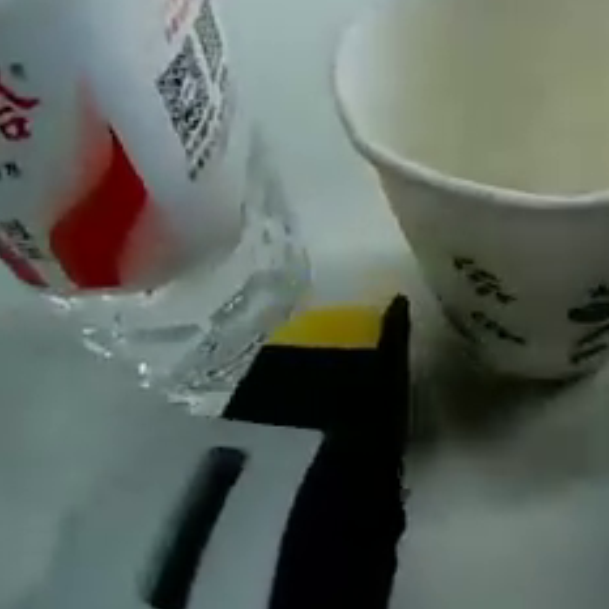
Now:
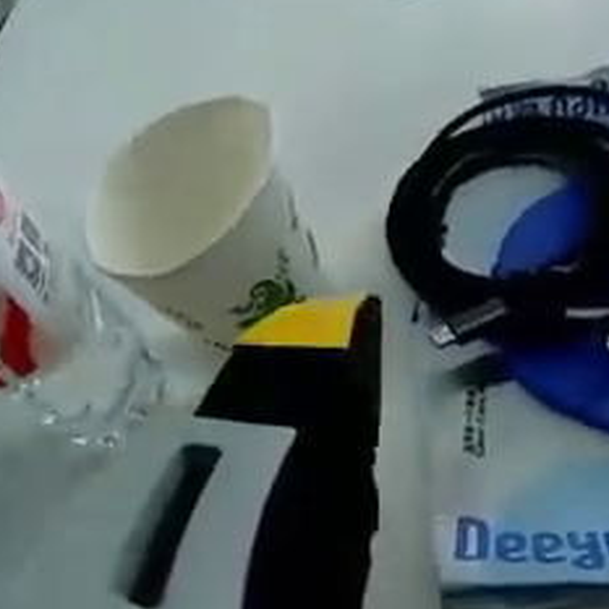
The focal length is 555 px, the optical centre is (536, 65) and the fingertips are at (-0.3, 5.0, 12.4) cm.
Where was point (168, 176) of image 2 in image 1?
[482, 39]
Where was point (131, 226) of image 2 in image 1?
[409, 89]
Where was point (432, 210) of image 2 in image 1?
out of view
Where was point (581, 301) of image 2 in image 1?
out of view
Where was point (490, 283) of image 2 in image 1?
out of view
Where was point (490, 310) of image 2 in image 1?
out of view
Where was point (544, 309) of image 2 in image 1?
out of view
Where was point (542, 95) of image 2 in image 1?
out of view
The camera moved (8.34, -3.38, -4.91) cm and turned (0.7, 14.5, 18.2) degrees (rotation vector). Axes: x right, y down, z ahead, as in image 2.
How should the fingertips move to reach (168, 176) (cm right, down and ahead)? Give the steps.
Same point in image 1: (482, 39)
Lens distortion: too large to triangulate
Depth by eye ≈ 15.5 cm
Right of the camera ≈ -12.5 cm
Down from the camera ≈ 3.7 cm
Offset = (right, down, depth) - fingertips = (-12.5, 3.7, 15.5) - (-0.3, 5.0, 12.4) = (-12.2, -1.3, 3.1) cm
Between the fingers? no
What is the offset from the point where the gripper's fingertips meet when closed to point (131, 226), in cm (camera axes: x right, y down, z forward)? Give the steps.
Same point in image 1: (409, 89)
Lens distortion: too large to triangulate
Depth by eye ≈ 13.7 cm
Right of the camera ≈ -13.0 cm
Down from the camera ≈ 5.1 cm
Offset = (right, down, depth) - fingertips = (-13.0, 5.1, 13.7) - (-0.3, 5.0, 12.4) = (-12.7, 0.1, 1.3) cm
Between the fingers? no
